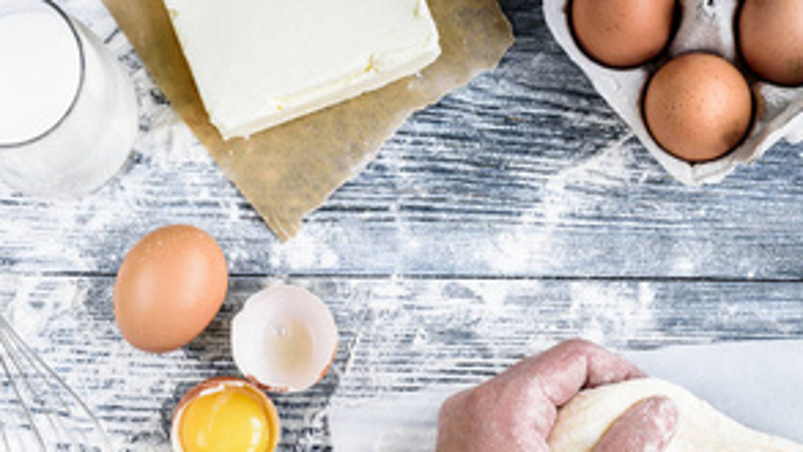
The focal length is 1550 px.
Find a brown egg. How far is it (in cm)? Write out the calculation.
Location: (168, 289)
Edge pixels: (135, 346), (201, 231)
Apparent size = √((201 − 135)² + (346 − 231)²) = 133 px
Real size ≈ 5.4 cm
Distance = focal length × real size / apparent size = 1550 × 5.4 / 133 = 62.9 cm
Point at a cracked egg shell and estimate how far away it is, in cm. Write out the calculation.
Location: (283, 338)
Edge pixels: (283, 286), (283, 393)
Apparent size = 393 − 286 = 107 px
Real size ≈ 4.6 cm
Distance = focal length × real size / apparent size = 1550 × 4.6 / 107 = 66.6 cm
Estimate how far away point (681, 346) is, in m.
0.67
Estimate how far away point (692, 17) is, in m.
0.63
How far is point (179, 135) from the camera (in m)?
0.68
